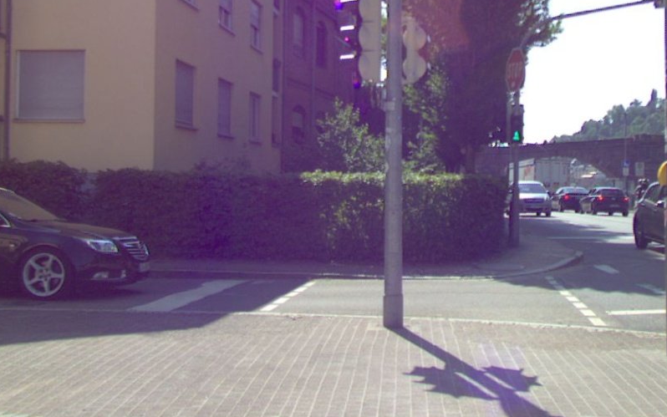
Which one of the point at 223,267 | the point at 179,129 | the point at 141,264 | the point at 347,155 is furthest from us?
the point at 347,155

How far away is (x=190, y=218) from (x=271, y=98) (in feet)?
40.9

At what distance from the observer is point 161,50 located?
1741 centimetres

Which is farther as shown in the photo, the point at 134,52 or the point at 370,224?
the point at 134,52

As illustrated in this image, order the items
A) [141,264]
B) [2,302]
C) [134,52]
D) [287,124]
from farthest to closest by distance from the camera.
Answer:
1. [287,124]
2. [134,52]
3. [141,264]
4. [2,302]

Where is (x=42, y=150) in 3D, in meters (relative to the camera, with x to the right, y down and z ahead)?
(-5.98, -1.17, 17.37)

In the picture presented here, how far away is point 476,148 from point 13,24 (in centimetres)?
1052

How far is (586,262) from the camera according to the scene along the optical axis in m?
15.5

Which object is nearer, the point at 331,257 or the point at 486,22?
the point at 331,257

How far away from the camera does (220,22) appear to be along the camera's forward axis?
21.9 meters

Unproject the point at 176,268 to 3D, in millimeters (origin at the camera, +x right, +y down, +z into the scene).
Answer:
(-2618, 978, 14224)

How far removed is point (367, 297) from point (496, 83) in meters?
9.53

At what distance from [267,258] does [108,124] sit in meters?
4.57

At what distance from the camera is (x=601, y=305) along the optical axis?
10.0m

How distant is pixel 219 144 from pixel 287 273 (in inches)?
340

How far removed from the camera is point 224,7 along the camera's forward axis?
22143mm

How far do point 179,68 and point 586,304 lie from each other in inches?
458

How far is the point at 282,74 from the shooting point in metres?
28.8

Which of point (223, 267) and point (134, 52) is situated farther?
point (134, 52)

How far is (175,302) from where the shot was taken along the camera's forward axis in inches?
419

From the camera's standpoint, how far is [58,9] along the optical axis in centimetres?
1725

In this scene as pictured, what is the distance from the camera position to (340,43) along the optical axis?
3581 centimetres

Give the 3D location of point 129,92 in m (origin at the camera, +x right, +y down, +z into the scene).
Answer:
(-4.14, -2.32, 17.06)
